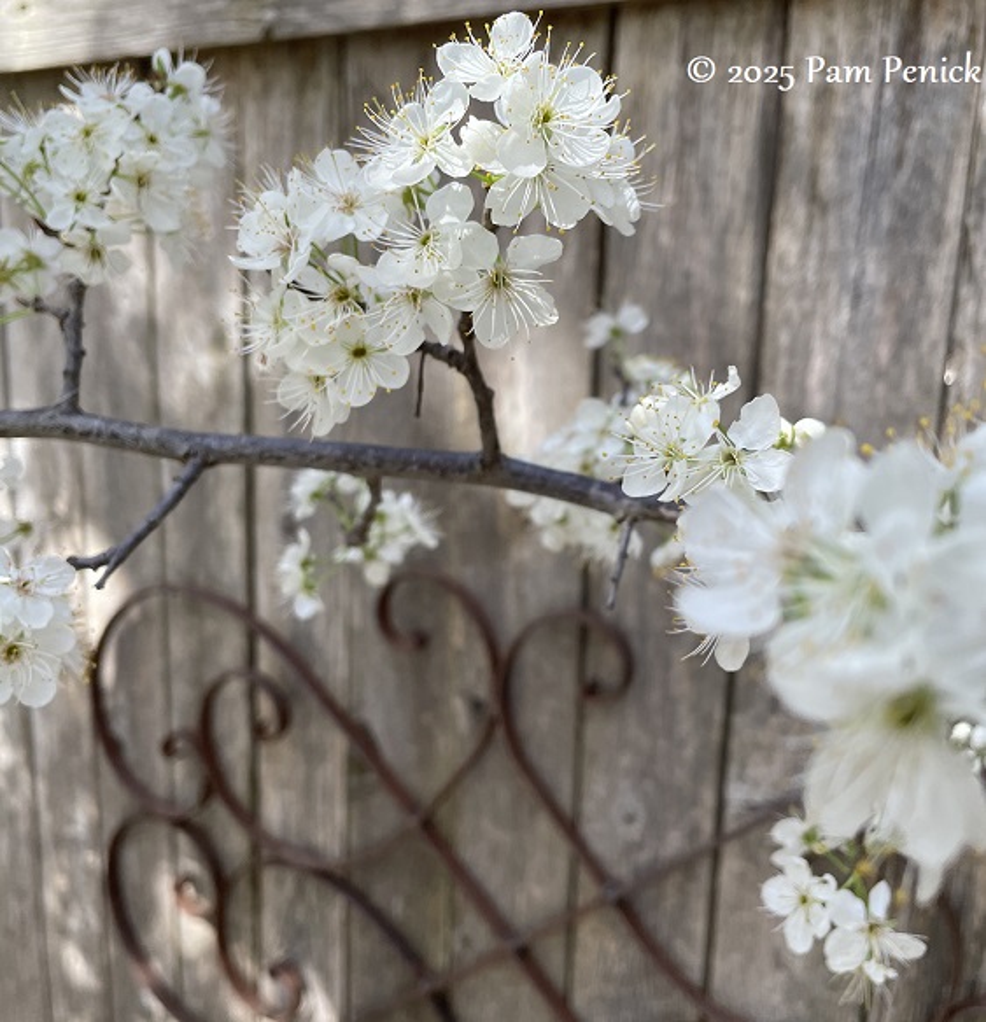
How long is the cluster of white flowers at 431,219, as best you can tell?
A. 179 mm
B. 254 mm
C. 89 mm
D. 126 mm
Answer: C
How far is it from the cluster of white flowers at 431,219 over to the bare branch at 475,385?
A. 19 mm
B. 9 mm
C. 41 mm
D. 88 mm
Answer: C
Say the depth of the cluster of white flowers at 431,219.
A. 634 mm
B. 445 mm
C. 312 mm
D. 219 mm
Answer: C
